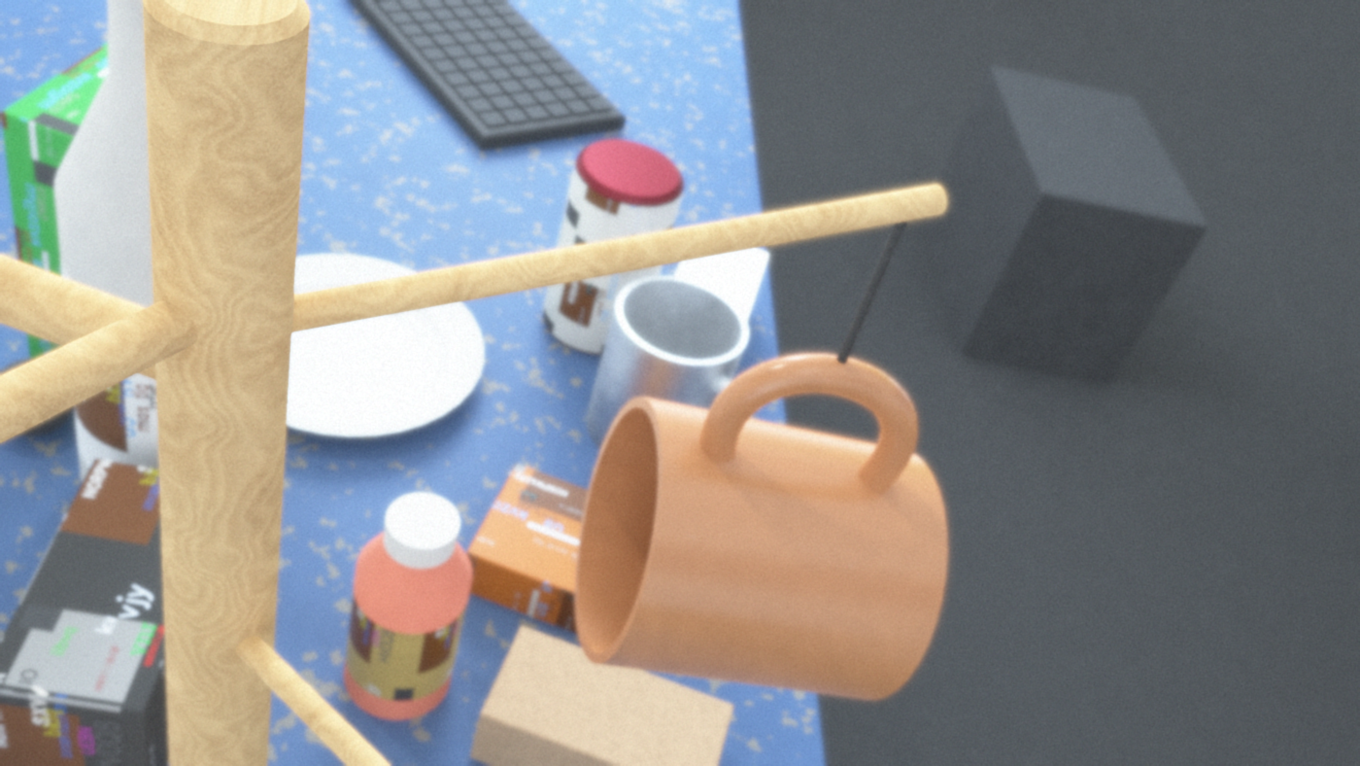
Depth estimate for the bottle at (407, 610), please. Looks like 0.531 meters.
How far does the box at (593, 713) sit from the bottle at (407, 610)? Around 0.098 meters.
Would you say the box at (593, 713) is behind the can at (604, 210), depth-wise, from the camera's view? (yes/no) no
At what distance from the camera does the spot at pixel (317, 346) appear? Looks like 0.743 meters.
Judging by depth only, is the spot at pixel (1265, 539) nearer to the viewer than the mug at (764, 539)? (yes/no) no
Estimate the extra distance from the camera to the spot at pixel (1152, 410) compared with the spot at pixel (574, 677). The spot at pixel (1152, 410) sits 1.718 meters further back.
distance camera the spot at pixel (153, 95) Around 0.191 meters.
